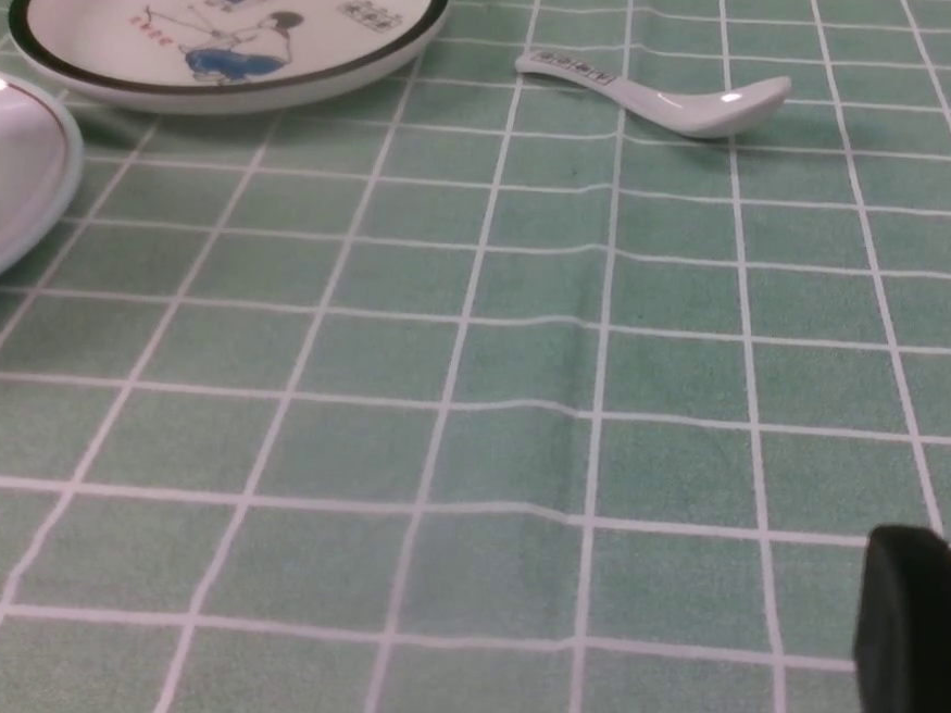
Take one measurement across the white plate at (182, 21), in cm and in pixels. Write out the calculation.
Physical size: about 18.3 cm
Edges: (10, 22), (442, 22)
Size in pixels = 442 - 10 = 432 px
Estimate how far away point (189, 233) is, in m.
0.360
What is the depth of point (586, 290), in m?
0.346
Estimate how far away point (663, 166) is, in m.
0.405
